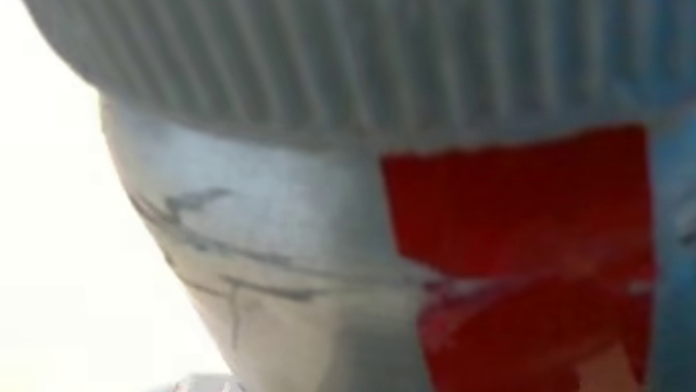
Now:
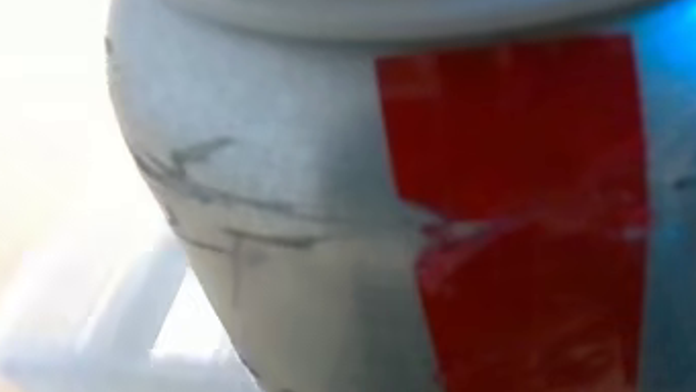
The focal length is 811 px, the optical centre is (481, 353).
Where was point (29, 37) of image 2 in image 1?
out of view
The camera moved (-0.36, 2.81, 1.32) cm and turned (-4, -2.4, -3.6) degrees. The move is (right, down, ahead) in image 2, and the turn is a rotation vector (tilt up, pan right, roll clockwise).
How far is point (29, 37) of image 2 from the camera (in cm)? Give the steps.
Match in image 1: out of view, so can't triangulate
Depth by eye ≈ 31.8 cm
